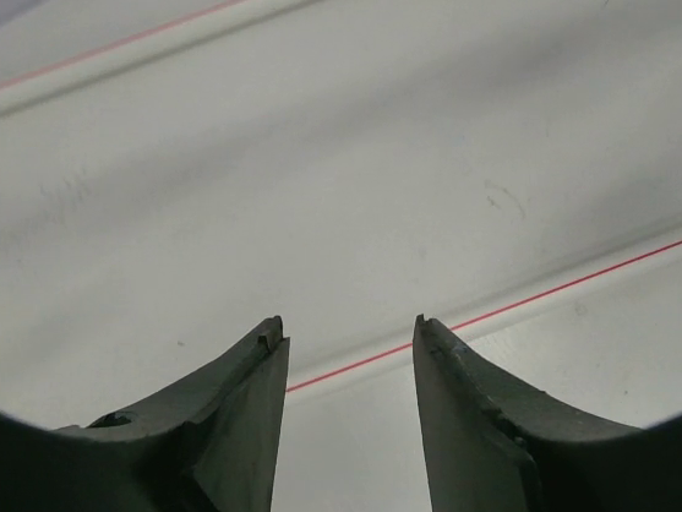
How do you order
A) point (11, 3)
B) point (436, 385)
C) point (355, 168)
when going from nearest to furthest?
1. point (436, 385)
2. point (355, 168)
3. point (11, 3)

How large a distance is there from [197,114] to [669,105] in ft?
1.487

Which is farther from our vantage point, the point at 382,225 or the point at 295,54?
the point at 295,54

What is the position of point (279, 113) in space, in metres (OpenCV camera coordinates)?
(-0.060, -0.141, 0.482)

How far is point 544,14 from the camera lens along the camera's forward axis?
480mm

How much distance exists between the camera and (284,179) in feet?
1.513

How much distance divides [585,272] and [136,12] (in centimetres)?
53.3

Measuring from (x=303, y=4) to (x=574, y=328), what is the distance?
42.1 centimetres

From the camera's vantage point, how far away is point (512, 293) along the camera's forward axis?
1.335ft

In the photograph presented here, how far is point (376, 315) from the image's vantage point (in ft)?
1.361

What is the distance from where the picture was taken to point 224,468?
82mm

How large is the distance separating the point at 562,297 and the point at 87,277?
43.1 centimetres

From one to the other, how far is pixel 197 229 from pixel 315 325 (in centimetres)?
14.6

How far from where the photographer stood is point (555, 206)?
42.4cm

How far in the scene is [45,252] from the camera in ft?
1.536

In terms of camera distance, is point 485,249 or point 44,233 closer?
point 485,249

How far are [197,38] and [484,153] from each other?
32.3 cm

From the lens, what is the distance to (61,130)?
1.658 feet

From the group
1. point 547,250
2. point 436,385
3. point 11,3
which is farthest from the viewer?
point 11,3

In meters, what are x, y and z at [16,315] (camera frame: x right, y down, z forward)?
(-0.304, 0.056, 0.453)

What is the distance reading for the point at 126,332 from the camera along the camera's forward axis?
436mm

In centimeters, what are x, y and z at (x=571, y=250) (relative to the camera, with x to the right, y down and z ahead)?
(20.1, -0.5, 41.1)

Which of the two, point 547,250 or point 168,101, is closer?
point 547,250
